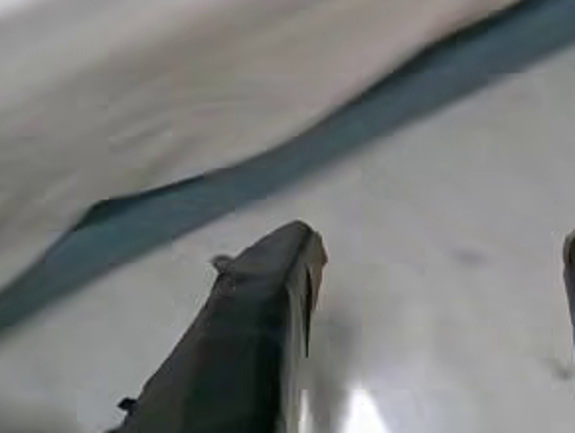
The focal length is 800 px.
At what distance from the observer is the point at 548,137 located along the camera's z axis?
2.527 feet

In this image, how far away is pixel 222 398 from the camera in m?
0.071

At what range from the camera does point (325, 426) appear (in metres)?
0.701

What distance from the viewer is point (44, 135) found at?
0.345 m

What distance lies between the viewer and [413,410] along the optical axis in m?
0.700

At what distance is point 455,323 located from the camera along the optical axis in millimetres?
716

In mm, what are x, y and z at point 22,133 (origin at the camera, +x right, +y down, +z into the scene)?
(-108, -35, 336)

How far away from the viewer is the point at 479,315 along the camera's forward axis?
71.7cm

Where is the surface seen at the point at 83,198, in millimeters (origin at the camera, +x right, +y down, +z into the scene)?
(-103, -10, 420)

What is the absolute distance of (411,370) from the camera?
707 millimetres

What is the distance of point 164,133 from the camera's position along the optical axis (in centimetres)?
38.8

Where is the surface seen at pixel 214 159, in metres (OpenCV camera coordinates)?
(-0.039, -0.032, 0.441)
